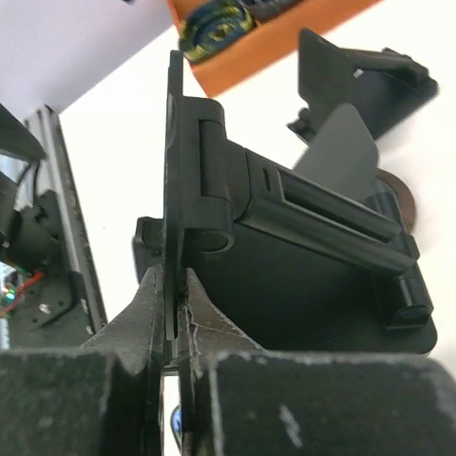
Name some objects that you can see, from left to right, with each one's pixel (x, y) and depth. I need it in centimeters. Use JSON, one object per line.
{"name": "coiled cable", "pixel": [216, 25], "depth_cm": 49.3}
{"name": "orange box", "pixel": [271, 41], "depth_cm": 45.7}

